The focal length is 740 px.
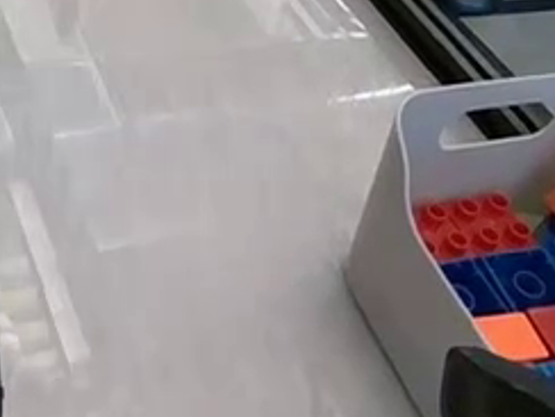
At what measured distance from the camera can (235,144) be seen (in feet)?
1.232

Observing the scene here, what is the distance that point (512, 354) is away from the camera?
0.278 metres

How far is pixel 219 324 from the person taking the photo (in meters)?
0.297

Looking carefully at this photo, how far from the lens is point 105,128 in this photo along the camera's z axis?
0.361m

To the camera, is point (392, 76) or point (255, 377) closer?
point (255, 377)

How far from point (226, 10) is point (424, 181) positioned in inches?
7.62

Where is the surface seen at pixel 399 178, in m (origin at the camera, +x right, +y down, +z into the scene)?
(0.042, -0.010, 0.275)

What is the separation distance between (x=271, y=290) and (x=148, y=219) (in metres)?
0.063

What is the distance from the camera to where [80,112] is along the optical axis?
0.364m

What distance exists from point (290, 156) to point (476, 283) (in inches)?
4.51

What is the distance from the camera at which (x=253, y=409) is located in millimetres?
275

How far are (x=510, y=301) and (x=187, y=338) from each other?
0.419 ft

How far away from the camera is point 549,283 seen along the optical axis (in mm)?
326

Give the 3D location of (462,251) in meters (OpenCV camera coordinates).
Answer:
(0.075, 0.019, 0.324)

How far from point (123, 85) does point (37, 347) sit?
0.167m

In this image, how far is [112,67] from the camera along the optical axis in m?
0.395

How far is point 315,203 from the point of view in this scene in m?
0.359

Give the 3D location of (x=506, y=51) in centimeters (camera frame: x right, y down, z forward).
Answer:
(61.8, -43.0, 222.4)

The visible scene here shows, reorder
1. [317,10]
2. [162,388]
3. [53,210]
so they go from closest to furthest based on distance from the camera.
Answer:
[162,388]
[53,210]
[317,10]

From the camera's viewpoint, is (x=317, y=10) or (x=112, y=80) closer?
(x=112, y=80)

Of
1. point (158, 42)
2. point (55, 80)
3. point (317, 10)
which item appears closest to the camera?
point (55, 80)

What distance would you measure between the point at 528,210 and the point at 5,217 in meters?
0.236

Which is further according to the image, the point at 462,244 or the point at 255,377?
the point at 462,244
